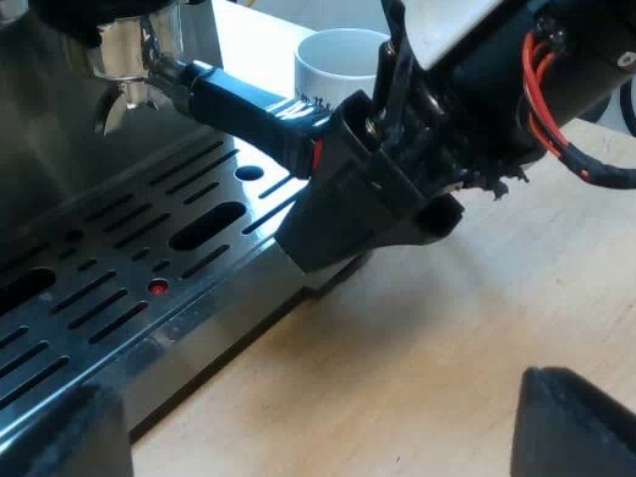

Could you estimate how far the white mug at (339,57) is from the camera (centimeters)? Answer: 56.8 centimetres
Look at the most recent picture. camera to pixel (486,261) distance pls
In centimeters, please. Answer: 50.3 centimetres
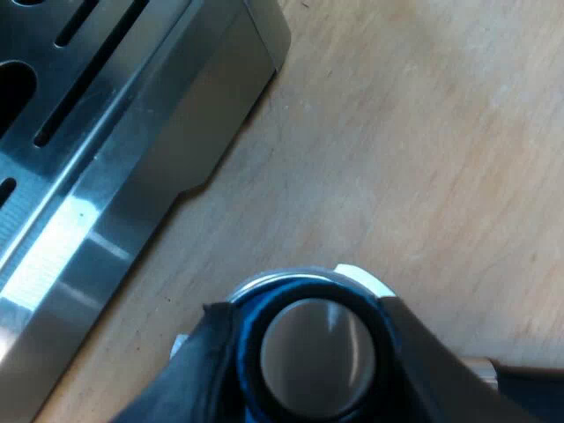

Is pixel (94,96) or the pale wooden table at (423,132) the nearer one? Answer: pixel (94,96)
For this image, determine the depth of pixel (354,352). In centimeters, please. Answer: 8.4 centimetres
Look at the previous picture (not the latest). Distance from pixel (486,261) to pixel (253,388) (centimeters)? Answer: 18.9 centimetres
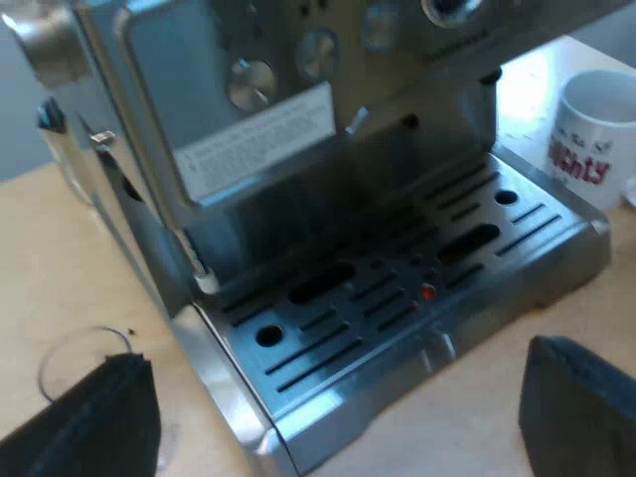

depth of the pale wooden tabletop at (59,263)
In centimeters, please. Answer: 55.6 centimetres
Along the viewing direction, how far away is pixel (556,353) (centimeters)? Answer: 10.6 centimetres
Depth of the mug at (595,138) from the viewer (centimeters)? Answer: 49.1 centimetres
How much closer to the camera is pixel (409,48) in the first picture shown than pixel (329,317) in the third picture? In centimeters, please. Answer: 16.0 centimetres
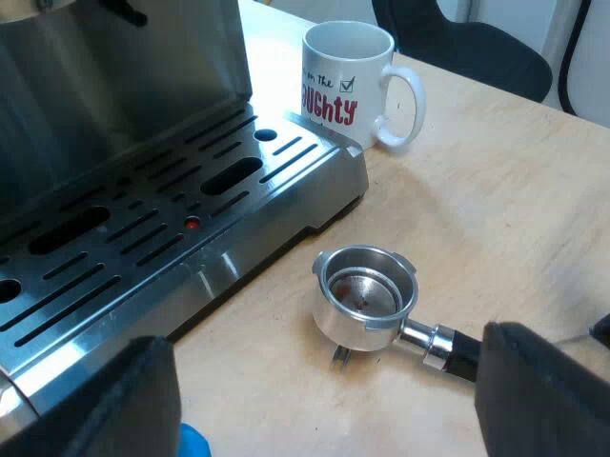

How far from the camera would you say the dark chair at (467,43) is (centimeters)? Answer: 119.2 centimetres
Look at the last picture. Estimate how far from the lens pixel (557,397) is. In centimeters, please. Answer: 8.8 centimetres
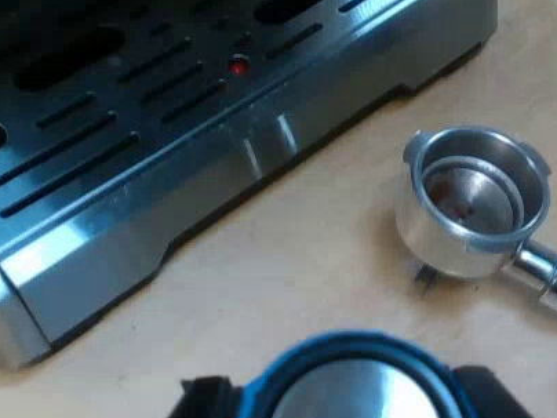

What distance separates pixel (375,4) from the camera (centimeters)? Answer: 42.1 centimetres
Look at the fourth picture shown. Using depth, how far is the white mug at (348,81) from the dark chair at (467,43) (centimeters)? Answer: 79.9 centimetres
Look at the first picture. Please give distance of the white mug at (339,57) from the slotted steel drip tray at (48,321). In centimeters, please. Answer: 30.8 centimetres
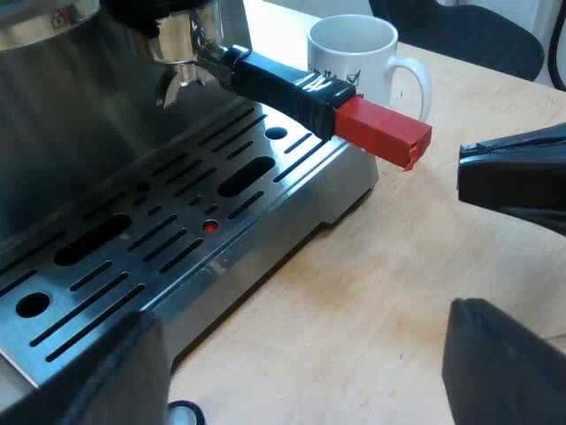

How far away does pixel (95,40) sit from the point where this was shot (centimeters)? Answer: 34.2 centimetres
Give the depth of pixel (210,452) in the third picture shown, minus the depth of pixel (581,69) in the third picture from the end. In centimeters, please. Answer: -91.3 centimetres
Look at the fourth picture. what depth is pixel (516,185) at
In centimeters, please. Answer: 52.5 centimetres
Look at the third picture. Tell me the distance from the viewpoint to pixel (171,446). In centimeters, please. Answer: 42.9 centimetres
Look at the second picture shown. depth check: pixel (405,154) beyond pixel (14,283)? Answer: yes
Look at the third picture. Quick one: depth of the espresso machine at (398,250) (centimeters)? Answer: 45.9 centimetres
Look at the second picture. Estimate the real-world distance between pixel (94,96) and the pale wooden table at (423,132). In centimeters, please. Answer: 12.9 centimetres
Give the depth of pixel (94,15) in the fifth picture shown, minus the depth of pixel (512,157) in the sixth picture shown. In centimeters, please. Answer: 18.1 centimetres
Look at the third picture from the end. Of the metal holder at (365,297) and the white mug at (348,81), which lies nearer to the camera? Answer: the metal holder
